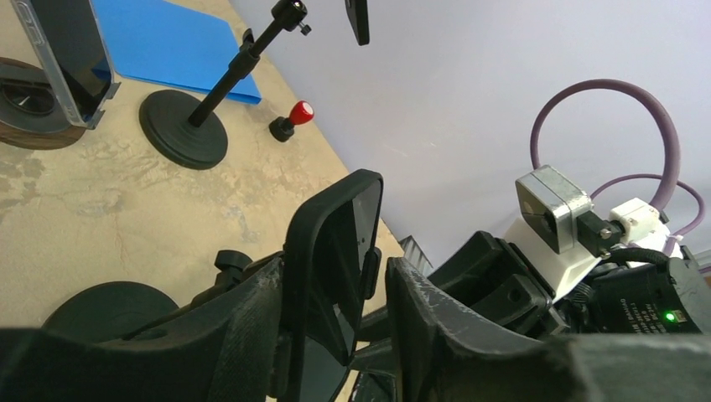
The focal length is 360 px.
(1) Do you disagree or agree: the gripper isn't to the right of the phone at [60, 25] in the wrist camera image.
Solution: disagree
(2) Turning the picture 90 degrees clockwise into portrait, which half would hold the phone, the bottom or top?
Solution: top
